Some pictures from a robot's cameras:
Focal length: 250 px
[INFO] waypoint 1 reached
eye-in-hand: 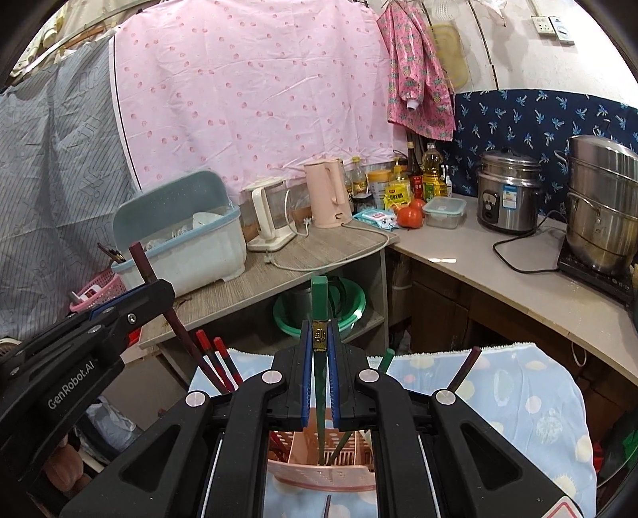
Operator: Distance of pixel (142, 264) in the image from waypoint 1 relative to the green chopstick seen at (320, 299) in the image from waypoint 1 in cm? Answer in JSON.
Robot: {"result_cm": 10.7}
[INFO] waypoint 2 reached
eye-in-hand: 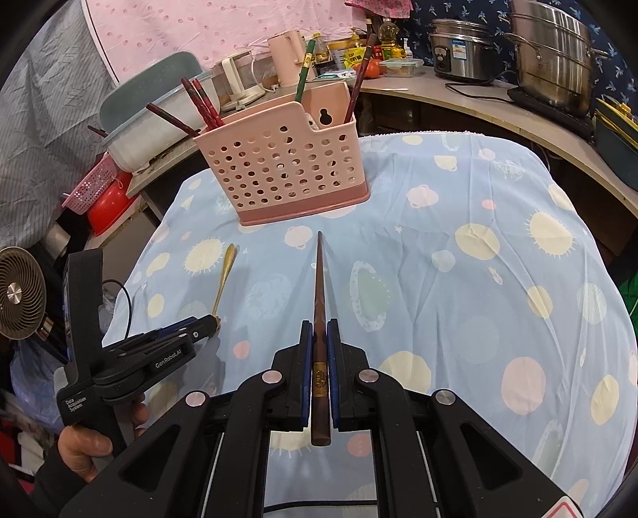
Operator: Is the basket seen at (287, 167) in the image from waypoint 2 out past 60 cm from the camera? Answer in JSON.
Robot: {"result": false}
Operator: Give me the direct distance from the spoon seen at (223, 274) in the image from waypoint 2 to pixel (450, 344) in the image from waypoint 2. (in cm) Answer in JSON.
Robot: {"result_cm": 25.4}
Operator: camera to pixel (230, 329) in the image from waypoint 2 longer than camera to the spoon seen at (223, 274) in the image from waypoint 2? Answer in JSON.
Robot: {"result": false}
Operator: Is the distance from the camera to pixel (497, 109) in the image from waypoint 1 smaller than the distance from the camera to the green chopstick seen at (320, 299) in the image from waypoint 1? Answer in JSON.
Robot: {"result": false}
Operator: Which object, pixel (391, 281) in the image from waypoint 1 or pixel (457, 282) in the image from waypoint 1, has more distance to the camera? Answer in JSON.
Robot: {"result": "pixel (391, 281) in the image from waypoint 1"}
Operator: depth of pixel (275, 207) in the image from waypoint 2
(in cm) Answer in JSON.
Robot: {"result_cm": 31.0}
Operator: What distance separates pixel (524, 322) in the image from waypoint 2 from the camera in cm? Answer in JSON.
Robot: {"result_cm": 15.7}
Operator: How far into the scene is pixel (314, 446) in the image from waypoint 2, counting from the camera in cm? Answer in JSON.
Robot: {"result_cm": 15.0}
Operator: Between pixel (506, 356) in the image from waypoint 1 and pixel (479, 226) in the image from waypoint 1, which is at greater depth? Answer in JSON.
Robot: {"result": "pixel (479, 226) in the image from waypoint 1"}
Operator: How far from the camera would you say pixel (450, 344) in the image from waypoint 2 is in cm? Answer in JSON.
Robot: {"result_cm": 17.2}
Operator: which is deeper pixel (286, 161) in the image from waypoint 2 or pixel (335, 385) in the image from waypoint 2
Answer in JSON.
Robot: {"result": "pixel (286, 161) in the image from waypoint 2"}
